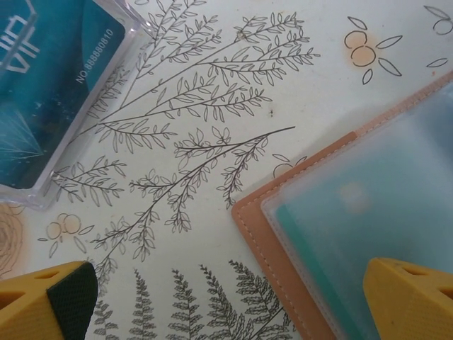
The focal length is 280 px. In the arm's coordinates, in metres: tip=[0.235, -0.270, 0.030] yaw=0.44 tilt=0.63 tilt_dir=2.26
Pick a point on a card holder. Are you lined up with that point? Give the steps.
Card holder: pixel (302, 254)
Going straight down, the gripper lands at: (239, 263)
Offset right in the image ~ 0.025 m
Offset up in the image ~ 0.005 m
Image right, in the arm's axes = (cos(yaw), sin(yaw)) = (cos(0.44), sin(0.44)) = (0.905, 0.426)
Image up, in the arm's axes = (-sin(yaw), cos(yaw)) = (-0.426, 0.905)
Move = offset right * image right + offset up * image up = 0.025 * (0.905, 0.426) + 0.005 * (-0.426, 0.905) = (0.020, 0.015) m
Target = tip + move = (0.235, -0.270) + (0.020, 0.015) = (0.255, -0.255) m
Distance to move = sqrt(0.020**2 + 0.015**2) = 0.025 m
Lined up (within 0.02 m)? 0.025 >= 0.02, so no
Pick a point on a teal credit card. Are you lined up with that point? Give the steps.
Teal credit card: pixel (59, 58)
Going straight down, the gripper lands at: (239, 263)
Offset right in the image ~ -0.070 m
Offset up in the image ~ 0.085 m
Image right, in the arm's axes = (cos(yaw), sin(yaw)) = (cos(0.44), sin(0.44)) = (0.905, 0.426)
Image up, in the arm's axes = (-sin(yaw), cos(yaw)) = (-0.426, 0.905)
Move = offset right * image right + offset up * image up = -0.070 * (0.905, 0.426) + 0.085 * (-0.426, 0.905) = (-0.100, 0.047) m
Target = tip + move = (0.235, -0.270) + (-0.100, 0.047) = (0.135, -0.223) m
Distance to move = sqrt((-0.100)**2 + 0.047**2) = 0.110 m
Lined up (within 0.02 m)? 0.110 >= 0.02, so no
